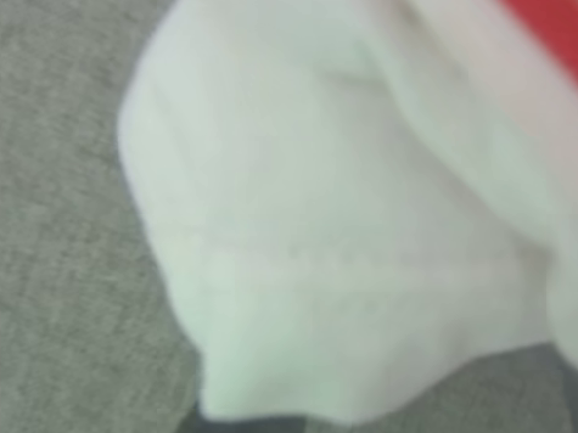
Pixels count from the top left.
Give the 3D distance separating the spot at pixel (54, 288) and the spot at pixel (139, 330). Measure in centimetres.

1.6

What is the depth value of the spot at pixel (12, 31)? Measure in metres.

0.105

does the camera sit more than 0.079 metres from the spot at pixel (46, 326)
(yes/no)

Yes.

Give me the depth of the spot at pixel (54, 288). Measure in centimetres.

10.9

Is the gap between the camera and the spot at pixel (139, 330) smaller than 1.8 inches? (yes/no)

No.

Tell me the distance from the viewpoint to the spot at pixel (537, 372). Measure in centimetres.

8.2

